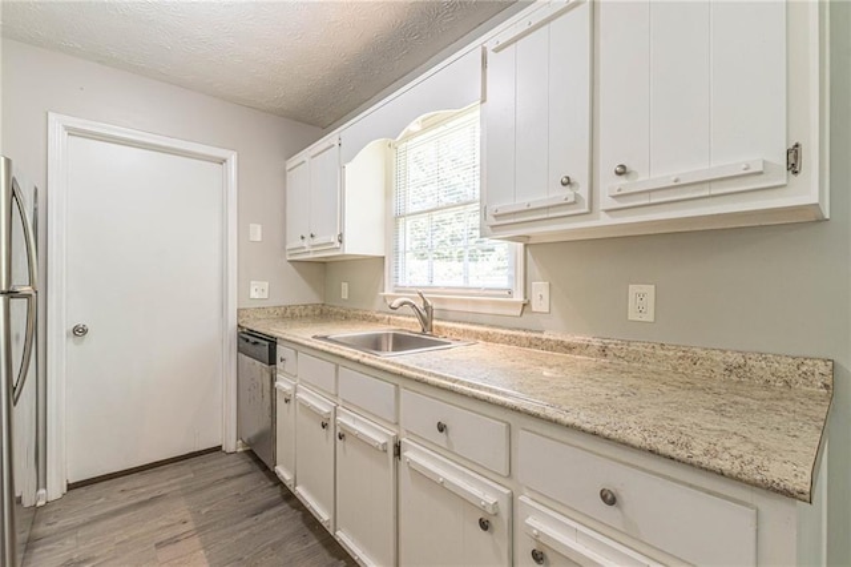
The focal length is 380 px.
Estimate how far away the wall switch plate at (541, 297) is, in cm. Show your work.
Edge pixels: (540, 281), (540, 313)
Actual size ≈ 13.3 cm
Size in the image = 313 - 281 = 32 px
Distance = focal length * actual size / size in the image = 380 * 13.3 / 32 = 157.9 cm
